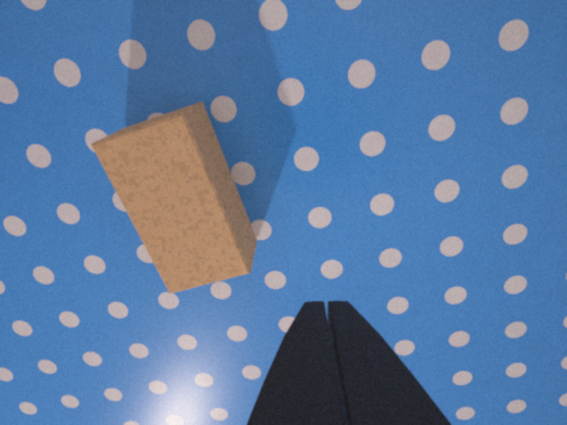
- distance from the point at (283, 58) to the box at pixel (181, 197)? I need it in cm. A rough figure will do. Return JSON.
- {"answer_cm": 6}
- Which is nearer to the camera, would you say: the point at (283, 58) or the point at (508, 274)? Return JSON.
- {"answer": "point at (283, 58)"}
- Could you work out the distance between the point at (508, 274) and the point at (423, 136)? I need it in cm. A rough figure will do. Return JSON.
- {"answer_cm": 7}
- The box at pixel (181, 197) is how far from the camera? I need it in cm. A rough figure will do. Return JSON.
- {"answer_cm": 13}
- So how far away from us is the point at (229, 117) in this picture? I need it in cm. A rough figure will do. Return JSON.
- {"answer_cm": 14}
- What's the straight distance from the point at (130, 34) over to the point at (223, 330)? I need it in cm. A rough figure will do. Return JSON.
- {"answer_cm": 13}
